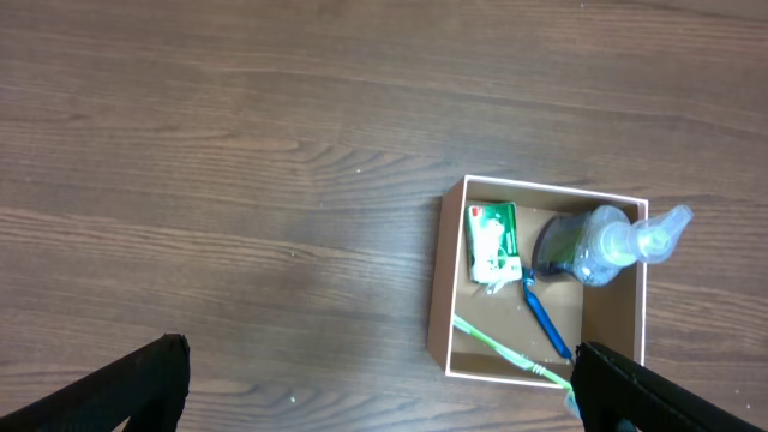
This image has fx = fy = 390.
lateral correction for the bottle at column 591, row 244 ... right
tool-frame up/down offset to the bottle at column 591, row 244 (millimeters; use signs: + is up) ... -110
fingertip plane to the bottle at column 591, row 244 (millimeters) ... 245
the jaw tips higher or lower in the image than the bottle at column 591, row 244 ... lower
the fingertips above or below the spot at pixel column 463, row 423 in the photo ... above
